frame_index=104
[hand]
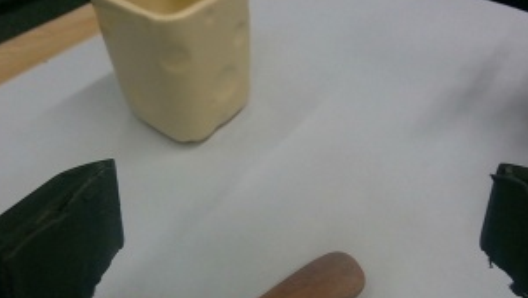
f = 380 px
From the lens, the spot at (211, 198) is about twenty-seven centimetres away.
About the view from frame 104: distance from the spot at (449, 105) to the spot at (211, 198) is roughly twenty-two centimetres
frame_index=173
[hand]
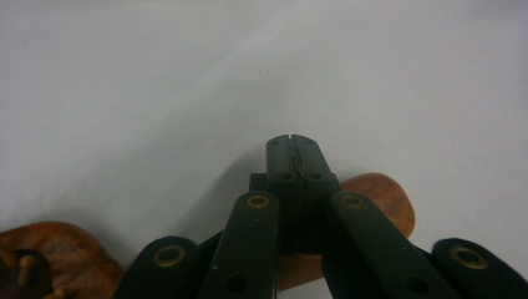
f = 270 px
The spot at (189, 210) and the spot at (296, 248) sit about five centimetres from each other.
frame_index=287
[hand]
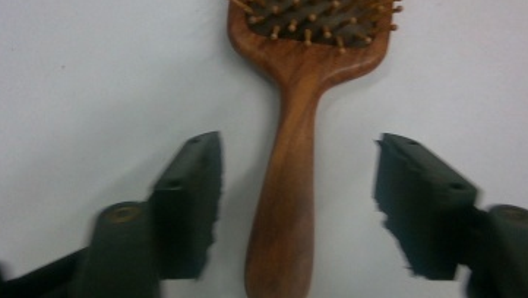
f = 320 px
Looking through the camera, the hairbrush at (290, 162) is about fifteen centimetres away.
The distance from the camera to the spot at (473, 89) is seventeen centimetres.
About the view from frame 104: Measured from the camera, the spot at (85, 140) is thirty centimetres away.
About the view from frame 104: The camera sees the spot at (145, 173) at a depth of twenty-eight centimetres.
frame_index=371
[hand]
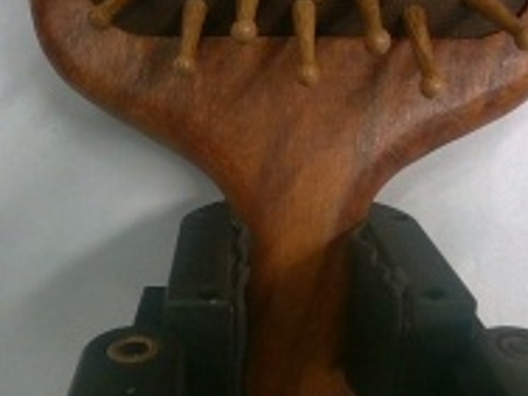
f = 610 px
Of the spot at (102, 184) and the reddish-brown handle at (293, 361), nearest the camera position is the reddish-brown handle at (293, 361).
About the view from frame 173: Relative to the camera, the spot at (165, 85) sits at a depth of thirteen centimetres.
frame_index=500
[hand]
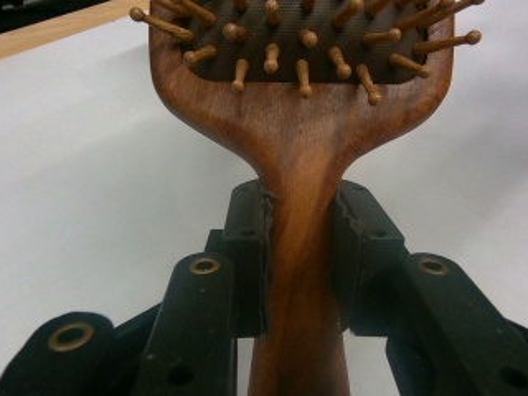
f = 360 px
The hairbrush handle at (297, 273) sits nine centimetres from the camera.
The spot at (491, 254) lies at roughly twenty centimetres from the camera.
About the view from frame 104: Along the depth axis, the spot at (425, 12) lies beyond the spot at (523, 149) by thirteen centimetres.
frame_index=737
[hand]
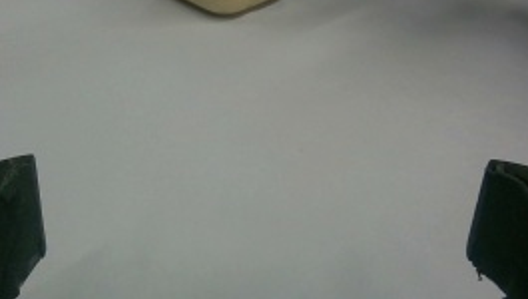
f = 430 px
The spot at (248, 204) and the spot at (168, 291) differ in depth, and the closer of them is the spot at (168, 291).
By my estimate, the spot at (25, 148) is twenty centimetres from the camera.
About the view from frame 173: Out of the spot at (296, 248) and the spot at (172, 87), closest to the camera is the spot at (296, 248).
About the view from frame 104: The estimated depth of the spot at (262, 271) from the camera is twenty-three centimetres.
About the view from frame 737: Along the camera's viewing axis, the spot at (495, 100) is twenty-eight centimetres out.
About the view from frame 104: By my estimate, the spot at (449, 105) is thirty-four centimetres from the camera.
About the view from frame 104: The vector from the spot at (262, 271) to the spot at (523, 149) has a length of twenty-four centimetres.
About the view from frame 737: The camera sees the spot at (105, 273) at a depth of sixteen centimetres.
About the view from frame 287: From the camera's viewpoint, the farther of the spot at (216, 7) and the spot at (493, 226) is the spot at (216, 7).
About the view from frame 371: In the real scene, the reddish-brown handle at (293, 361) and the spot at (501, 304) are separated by five centimetres, point to point.
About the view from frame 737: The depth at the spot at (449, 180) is twenty-two centimetres.
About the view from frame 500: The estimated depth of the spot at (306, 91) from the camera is eight centimetres.
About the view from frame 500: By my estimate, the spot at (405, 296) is six centimetres from the camera.
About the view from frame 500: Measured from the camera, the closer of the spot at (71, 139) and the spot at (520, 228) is the spot at (520, 228).
